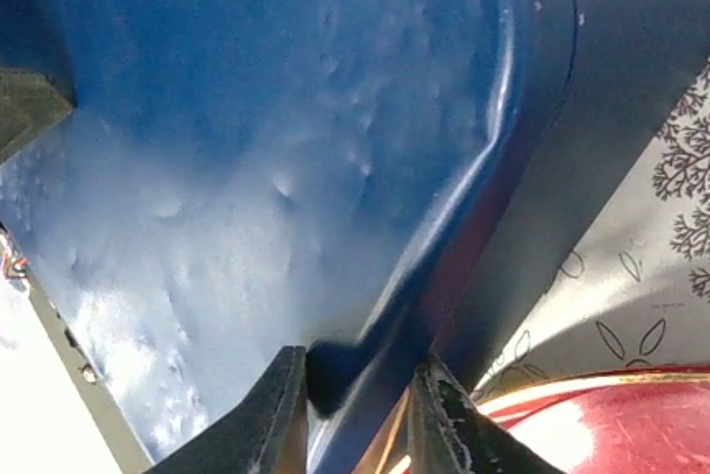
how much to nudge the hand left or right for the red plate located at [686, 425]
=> Around 0.072 m right.
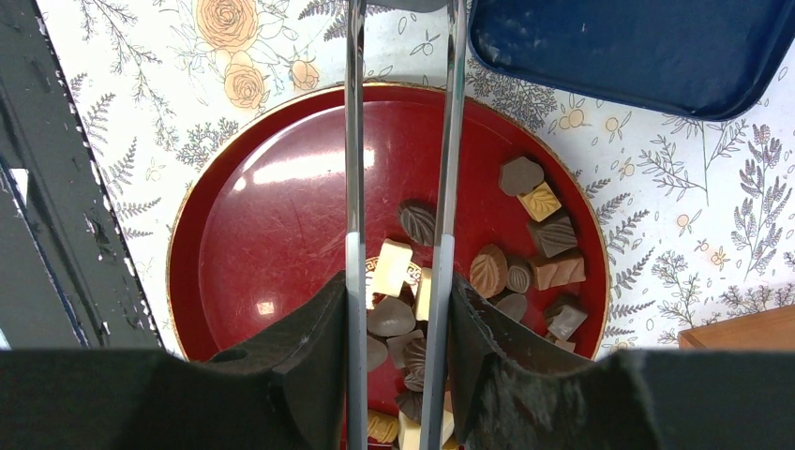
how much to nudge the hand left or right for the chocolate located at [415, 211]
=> Around 0.010 m right.
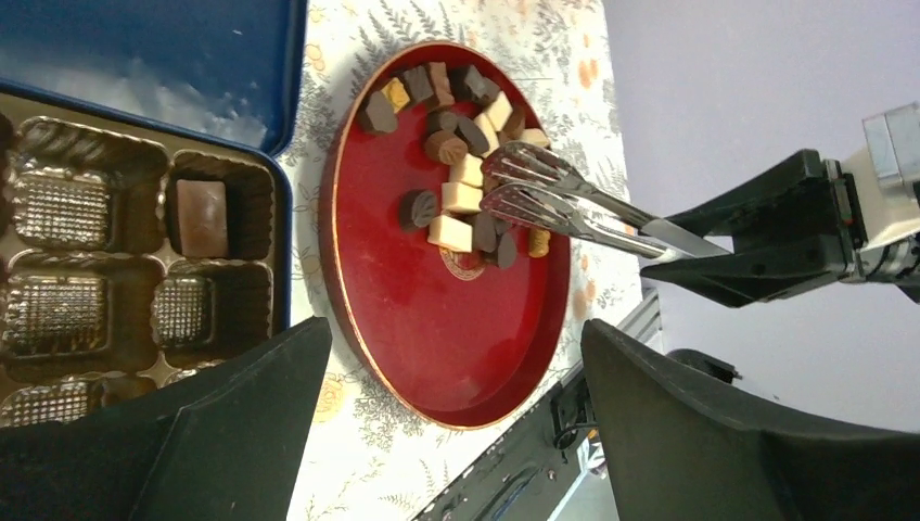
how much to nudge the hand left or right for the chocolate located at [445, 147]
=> Around 0.011 m left.
